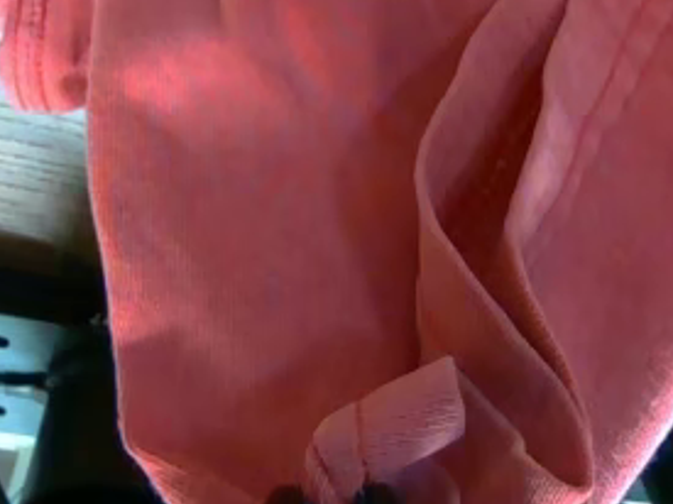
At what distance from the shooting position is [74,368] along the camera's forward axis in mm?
292

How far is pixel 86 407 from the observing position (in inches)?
11.44

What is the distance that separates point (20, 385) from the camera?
0.984 ft

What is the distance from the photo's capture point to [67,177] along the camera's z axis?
0.911ft

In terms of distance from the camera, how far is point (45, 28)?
0.719ft

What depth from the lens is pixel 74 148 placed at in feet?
0.89

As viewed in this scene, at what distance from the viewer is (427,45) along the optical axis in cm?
21.8

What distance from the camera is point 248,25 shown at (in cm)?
21.0
